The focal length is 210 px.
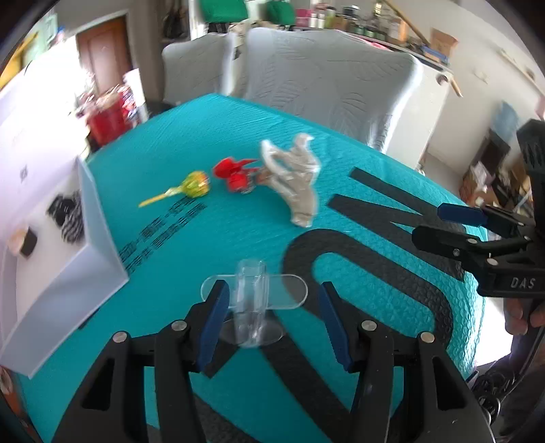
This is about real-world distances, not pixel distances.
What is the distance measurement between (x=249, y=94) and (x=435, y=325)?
23.19 inches

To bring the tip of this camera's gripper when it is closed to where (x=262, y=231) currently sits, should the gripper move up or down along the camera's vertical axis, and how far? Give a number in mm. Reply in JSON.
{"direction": "up", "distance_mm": 34}

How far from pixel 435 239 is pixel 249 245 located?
146 millimetres

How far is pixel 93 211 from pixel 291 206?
7.87 inches

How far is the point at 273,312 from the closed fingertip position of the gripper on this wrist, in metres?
0.027

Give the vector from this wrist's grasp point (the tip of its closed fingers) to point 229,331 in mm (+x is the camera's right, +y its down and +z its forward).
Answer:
(-29, 36, 2)

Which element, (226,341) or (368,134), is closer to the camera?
(226,341)

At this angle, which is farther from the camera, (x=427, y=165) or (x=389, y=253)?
(x=427, y=165)

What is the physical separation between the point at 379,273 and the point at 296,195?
99 millimetres

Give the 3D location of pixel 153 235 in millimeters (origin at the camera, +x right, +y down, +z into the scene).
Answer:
(-114, 5, 180)

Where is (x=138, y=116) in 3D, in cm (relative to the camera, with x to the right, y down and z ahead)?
(-36.1, -30.9, 42.0)

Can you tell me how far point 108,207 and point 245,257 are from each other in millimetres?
192

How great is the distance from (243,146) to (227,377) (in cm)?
26.4

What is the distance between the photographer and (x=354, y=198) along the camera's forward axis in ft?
0.702

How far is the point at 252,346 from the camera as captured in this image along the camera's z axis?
12.7 centimetres

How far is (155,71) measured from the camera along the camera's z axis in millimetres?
2009

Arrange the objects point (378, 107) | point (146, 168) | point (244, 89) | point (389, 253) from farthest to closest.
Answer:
point (244, 89) > point (378, 107) > point (146, 168) > point (389, 253)

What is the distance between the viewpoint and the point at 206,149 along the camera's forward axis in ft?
0.866

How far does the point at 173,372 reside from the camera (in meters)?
0.049

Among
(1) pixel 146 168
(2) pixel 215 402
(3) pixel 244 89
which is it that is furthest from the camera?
(3) pixel 244 89

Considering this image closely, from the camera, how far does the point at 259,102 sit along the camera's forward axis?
0.464 metres

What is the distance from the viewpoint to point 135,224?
18.8cm

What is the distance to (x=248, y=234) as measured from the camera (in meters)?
0.183

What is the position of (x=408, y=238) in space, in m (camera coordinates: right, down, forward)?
(0.140, 0.008, 0.180)

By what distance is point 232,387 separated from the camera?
10.8 cm

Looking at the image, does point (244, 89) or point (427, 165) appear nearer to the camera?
point (244, 89)

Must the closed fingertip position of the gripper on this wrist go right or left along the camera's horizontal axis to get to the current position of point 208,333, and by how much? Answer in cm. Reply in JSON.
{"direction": "left", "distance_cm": 2.5}
